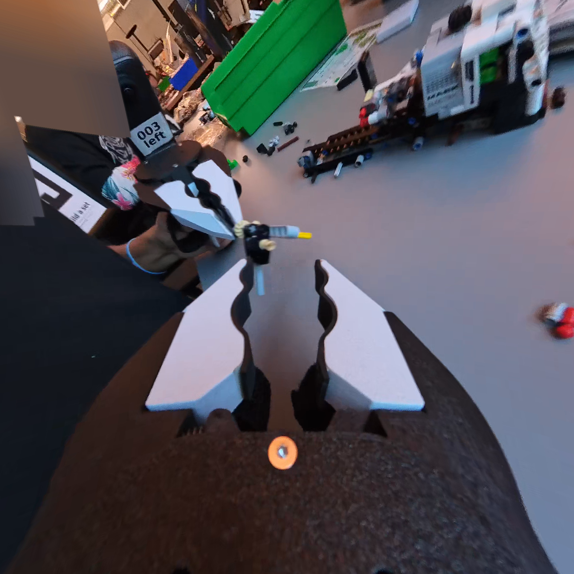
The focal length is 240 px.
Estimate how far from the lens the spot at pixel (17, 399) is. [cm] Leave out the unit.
13.7
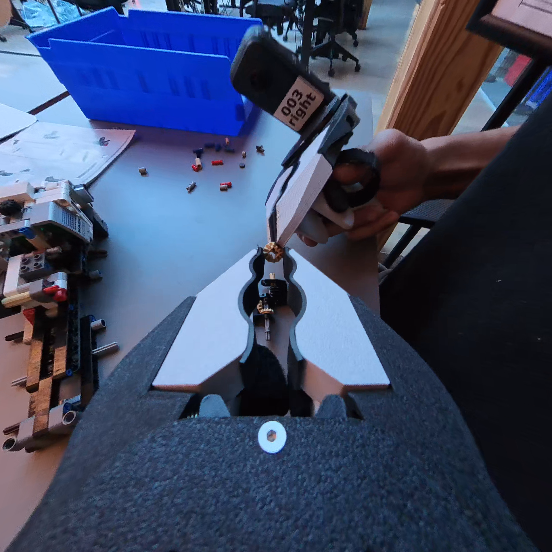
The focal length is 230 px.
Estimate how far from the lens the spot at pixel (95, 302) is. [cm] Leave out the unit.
21.4
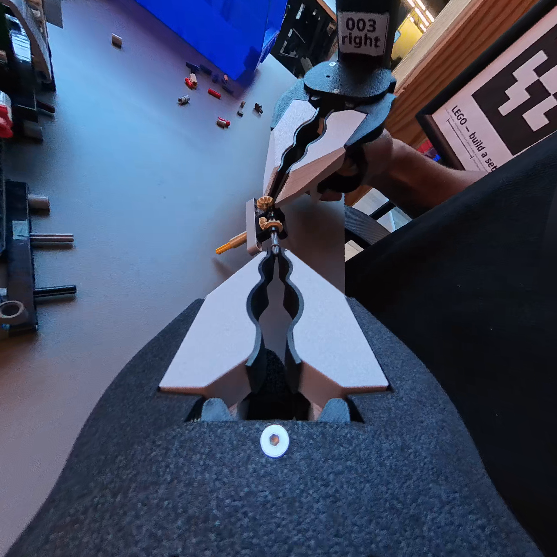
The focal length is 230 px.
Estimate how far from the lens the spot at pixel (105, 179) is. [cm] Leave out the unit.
16.5
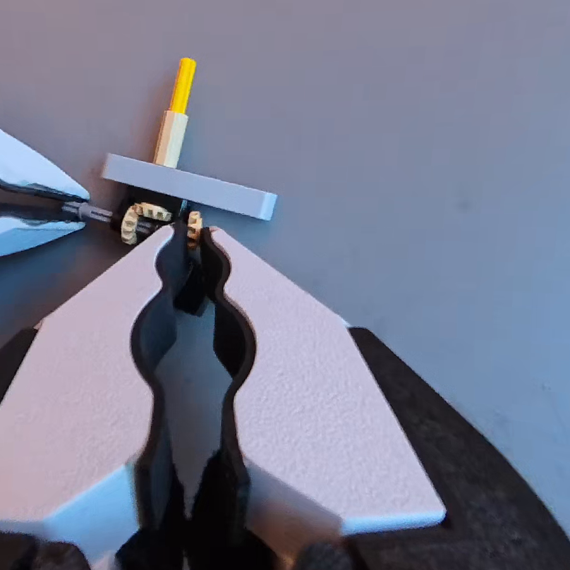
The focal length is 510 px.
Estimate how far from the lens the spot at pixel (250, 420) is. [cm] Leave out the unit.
7.7
